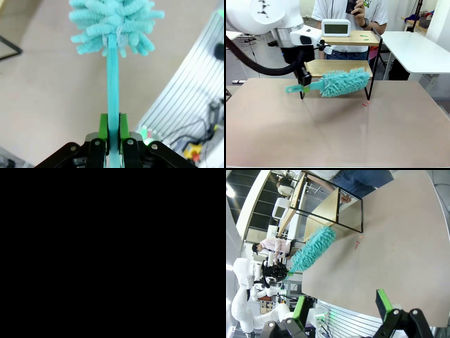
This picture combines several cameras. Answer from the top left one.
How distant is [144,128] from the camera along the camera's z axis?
1.971 ft

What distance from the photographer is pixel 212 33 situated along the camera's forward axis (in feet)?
1.580

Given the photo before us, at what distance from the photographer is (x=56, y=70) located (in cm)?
36.0

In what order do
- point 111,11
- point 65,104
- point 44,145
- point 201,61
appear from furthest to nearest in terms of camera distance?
1. point 201,61
2. point 44,145
3. point 65,104
4. point 111,11

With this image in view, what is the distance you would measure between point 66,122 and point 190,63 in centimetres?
49.4

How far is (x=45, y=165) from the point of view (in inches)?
3.08

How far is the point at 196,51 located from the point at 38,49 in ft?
1.783

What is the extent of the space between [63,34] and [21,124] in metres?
0.319

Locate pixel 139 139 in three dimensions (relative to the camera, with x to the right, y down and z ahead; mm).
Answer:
(23, 44, 113)

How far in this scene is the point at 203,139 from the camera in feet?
2.149

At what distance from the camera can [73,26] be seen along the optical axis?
32.7 centimetres

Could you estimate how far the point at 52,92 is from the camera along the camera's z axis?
380 mm

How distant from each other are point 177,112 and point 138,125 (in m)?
0.180

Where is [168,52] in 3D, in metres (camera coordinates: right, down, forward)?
(0.145, -0.079, 0.361)

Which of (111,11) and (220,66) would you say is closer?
(111,11)

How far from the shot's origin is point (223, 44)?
46.2cm

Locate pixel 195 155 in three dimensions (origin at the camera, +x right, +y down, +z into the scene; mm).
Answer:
(409, 351, 590)

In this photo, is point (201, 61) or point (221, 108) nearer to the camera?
point (201, 61)

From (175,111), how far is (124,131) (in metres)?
0.545

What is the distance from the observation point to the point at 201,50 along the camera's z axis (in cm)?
50.6

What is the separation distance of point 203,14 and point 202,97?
1.259 ft

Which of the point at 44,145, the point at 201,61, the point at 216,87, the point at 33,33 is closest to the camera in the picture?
the point at 33,33

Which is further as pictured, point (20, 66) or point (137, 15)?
point (20, 66)
